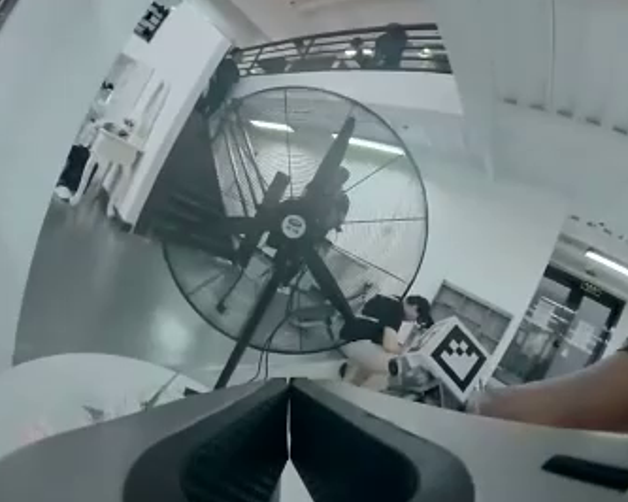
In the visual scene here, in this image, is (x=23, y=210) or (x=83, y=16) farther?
(x=23, y=210)

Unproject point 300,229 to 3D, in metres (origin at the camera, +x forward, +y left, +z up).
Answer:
(0.746, 0.034, 0.057)

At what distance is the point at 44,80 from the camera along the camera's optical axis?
12.62 inches

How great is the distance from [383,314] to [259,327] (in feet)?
5.292

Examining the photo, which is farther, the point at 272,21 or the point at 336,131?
the point at 272,21

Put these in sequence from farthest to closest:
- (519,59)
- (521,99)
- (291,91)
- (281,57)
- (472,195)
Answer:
(281,57) > (472,195) > (521,99) > (519,59) > (291,91)

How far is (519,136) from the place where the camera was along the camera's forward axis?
238.1cm

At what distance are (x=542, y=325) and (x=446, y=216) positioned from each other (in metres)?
2.885

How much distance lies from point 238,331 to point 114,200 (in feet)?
7.994

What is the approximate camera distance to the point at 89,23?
1.087 ft

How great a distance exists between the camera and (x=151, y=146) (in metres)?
2.334

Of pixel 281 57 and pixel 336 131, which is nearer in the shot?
pixel 336 131

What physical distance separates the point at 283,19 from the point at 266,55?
1.078 m

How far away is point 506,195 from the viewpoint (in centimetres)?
305.0

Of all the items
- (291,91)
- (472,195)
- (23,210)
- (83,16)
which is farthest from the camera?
(472,195)

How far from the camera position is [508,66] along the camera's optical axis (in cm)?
175.0

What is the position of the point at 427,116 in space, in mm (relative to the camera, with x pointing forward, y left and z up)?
(2737, -1215, 1401)

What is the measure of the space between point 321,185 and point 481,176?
3.273 meters

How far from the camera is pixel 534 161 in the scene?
102.44 inches

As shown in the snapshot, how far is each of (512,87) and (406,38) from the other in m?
1.917

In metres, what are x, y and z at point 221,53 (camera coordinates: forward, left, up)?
(2.299, 0.865, 1.917)

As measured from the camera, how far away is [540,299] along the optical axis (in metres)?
4.195

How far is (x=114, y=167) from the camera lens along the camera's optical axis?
2390 millimetres
